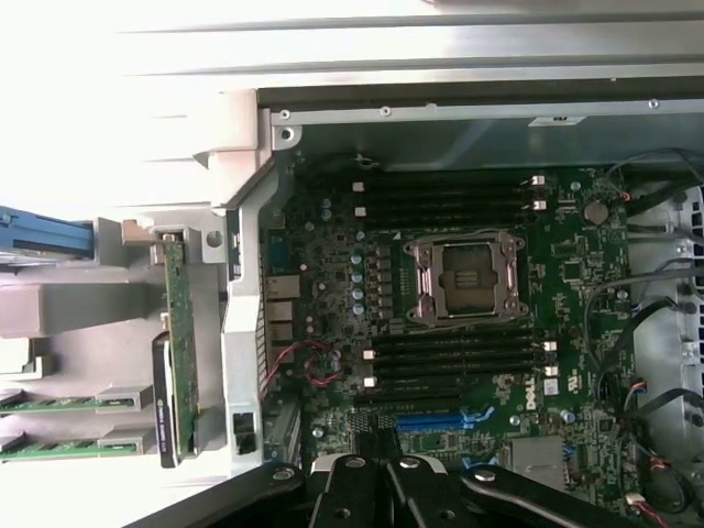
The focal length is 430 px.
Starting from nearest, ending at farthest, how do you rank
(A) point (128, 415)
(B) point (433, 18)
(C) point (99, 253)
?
(C) point (99, 253) → (A) point (128, 415) → (B) point (433, 18)

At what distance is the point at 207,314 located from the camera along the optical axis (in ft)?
1.222

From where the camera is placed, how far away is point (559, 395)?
0.363m

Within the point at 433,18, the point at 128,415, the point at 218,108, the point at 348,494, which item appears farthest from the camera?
the point at 433,18

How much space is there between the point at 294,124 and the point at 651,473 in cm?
40.3

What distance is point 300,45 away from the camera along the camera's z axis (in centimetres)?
38.6

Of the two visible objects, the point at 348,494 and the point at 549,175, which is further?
the point at 549,175

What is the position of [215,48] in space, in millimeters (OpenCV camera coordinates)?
(-121, -196, 383)

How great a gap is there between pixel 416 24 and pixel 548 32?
12.3 centimetres

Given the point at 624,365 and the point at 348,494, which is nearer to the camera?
the point at 348,494

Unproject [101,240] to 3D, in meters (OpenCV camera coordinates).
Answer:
(-0.194, -0.022, 0.334)

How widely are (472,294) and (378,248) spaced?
3.43 inches

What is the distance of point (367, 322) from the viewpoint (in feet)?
1.182

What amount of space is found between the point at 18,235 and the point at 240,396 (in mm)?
175

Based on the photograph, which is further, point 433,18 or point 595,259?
point 433,18

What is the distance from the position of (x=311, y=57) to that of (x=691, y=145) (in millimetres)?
309

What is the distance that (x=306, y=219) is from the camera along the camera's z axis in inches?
14.21

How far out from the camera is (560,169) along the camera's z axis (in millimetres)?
368

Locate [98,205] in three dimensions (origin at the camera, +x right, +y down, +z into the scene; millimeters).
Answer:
(-221, -56, 375)

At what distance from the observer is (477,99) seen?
0.708 feet

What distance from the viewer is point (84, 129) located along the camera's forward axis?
37.8 cm

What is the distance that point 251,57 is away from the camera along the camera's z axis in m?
0.384

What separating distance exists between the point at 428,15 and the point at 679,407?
0.417m
